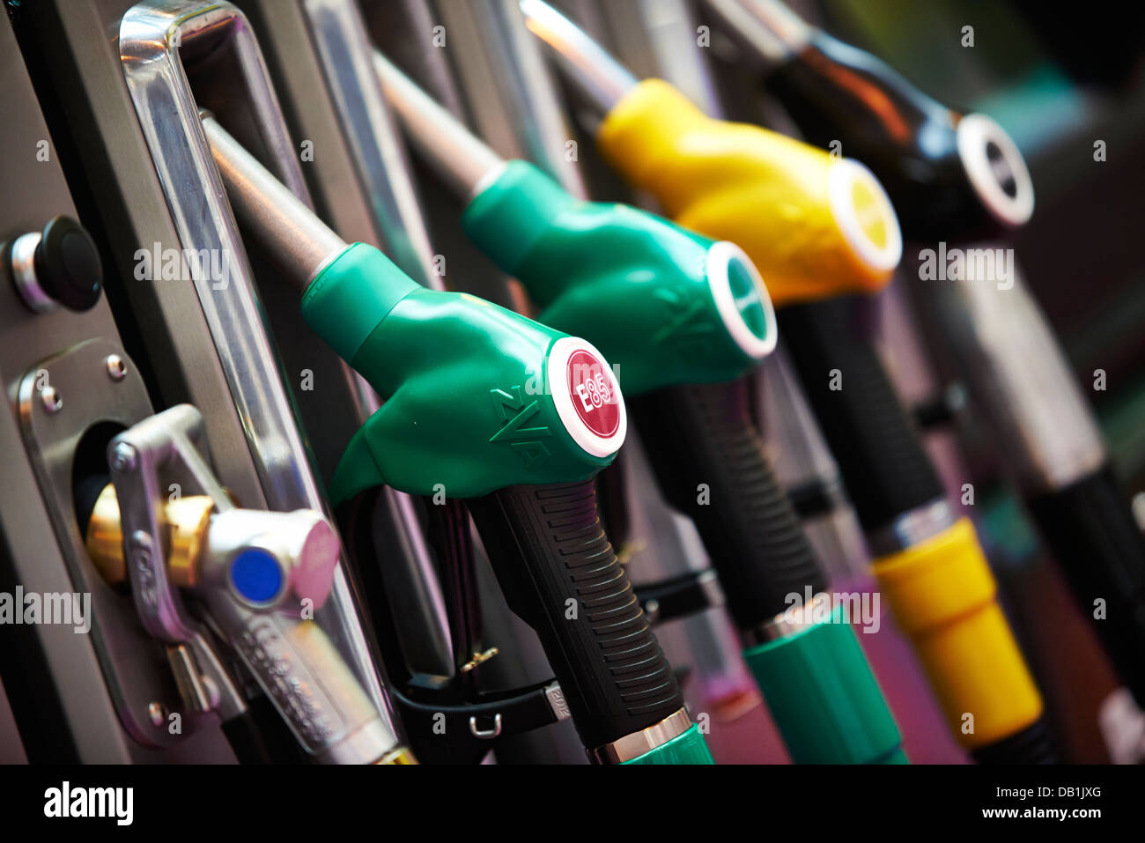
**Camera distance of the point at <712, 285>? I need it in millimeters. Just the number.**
643

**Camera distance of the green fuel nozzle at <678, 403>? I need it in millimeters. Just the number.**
686

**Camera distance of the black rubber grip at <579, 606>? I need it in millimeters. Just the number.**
597

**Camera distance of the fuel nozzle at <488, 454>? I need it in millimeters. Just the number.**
579

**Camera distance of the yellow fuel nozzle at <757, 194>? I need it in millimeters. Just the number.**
732

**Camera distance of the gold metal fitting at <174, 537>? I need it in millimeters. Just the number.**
560

